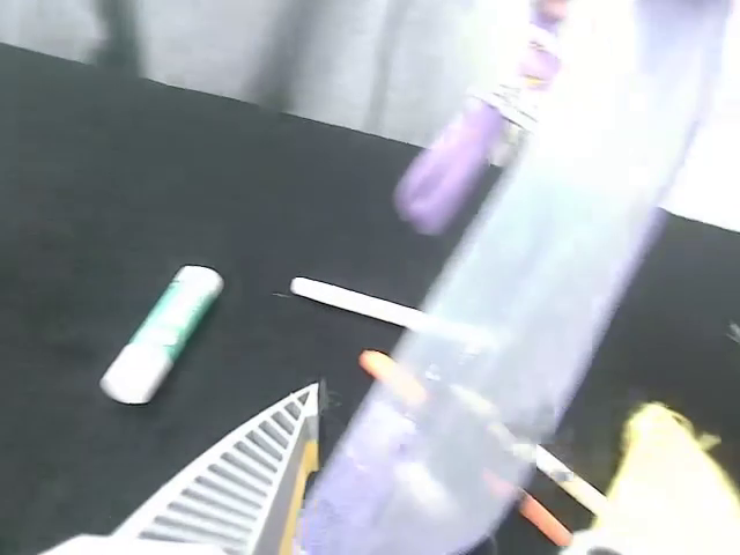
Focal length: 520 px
Operator: Is the surface at (363, 20) farther from the camera than the surface at (102, 309), or is it the other way around?
Options: the surface at (363, 20) | the surface at (102, 309)
Robot: the surface at (363, 20)
Operator: The surface at (19, 345): less than 40 centimetres from camera?
Options: No | Yes
Robot: Yes
Operator: Find the distance between the surface at (291, 293) and the camera.
Options: 33.8 centimetres | 15.7 centimetres
Robot: 33.8 centimetres
Operator: Find the depth of the surface at (593, 512).
Options: 14.8 centimetres | 28.8 centimetres | 109.7 centimetres | 56.2 centimetres
Robot: 28.8 centimetres
Operator: What depth would a depth sensor at the camera report for the surface at (47, 165)?
Options: 75.3 centimetres | 341.4 centimetres | 35.4 centimetres | 160.4 centimetres
Robot: 35.4 centimetres
